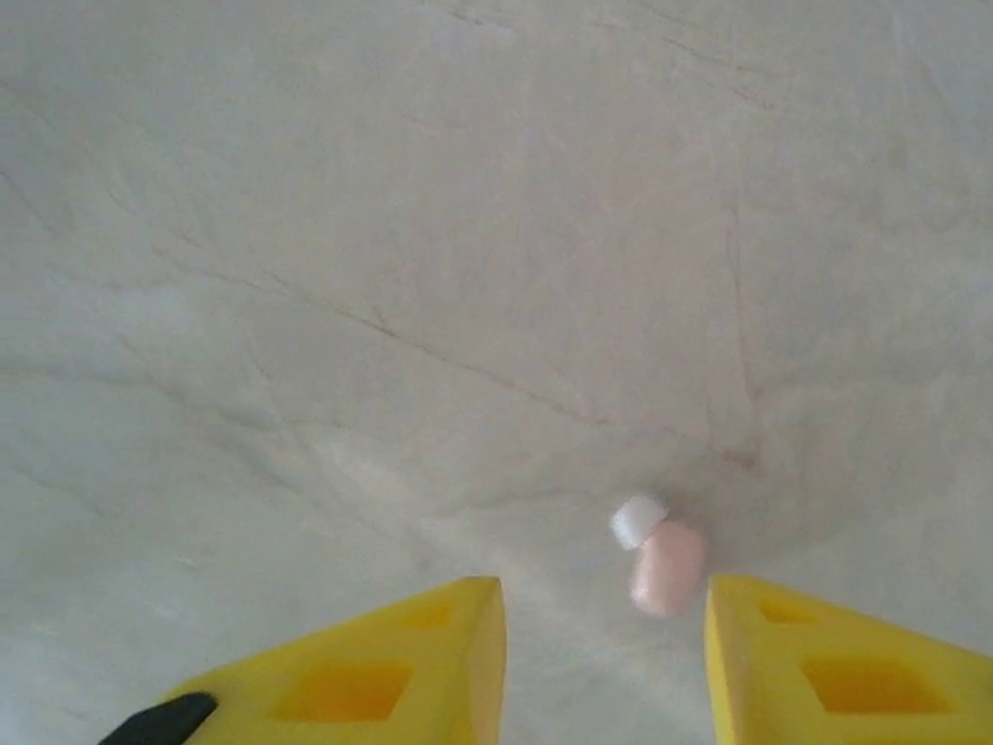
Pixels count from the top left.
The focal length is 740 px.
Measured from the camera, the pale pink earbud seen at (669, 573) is 17.6 cm away.
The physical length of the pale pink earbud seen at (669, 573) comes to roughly 2.9 cm.
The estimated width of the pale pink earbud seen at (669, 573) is 1.7 cm.
